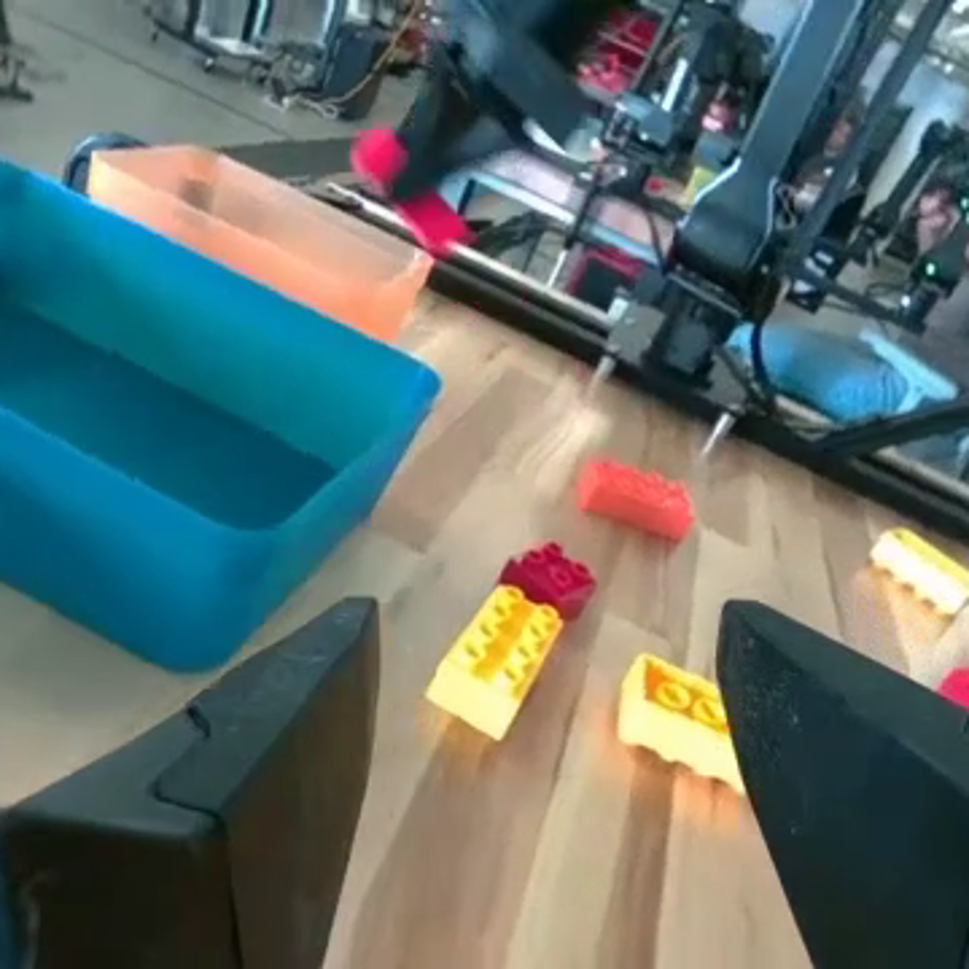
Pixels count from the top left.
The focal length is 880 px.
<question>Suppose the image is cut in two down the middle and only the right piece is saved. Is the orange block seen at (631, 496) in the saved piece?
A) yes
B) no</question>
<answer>A</answer>
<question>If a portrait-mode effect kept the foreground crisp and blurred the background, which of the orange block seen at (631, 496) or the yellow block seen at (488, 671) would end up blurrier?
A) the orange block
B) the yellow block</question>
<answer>A</answer>
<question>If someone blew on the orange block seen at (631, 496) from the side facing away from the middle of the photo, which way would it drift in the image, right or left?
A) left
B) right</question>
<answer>A</answer>
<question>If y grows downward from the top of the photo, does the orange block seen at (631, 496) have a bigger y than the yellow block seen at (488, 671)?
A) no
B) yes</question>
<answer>A</answer>
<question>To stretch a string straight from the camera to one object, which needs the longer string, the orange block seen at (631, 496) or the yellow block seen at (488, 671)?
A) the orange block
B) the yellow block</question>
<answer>A</answer>
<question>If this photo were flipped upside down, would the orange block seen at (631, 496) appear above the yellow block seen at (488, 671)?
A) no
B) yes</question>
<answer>A</answer>
